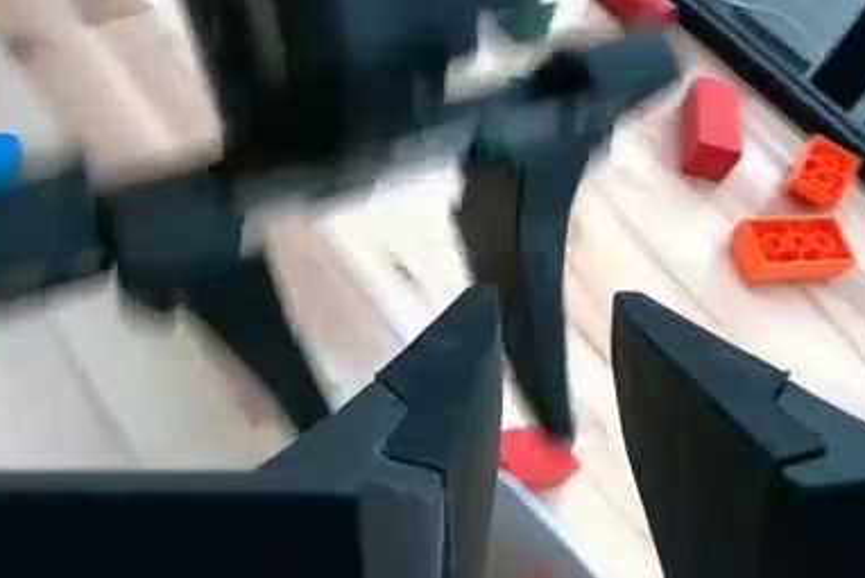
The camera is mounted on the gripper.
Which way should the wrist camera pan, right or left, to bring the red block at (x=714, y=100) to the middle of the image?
Right.
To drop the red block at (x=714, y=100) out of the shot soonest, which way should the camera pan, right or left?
Left.
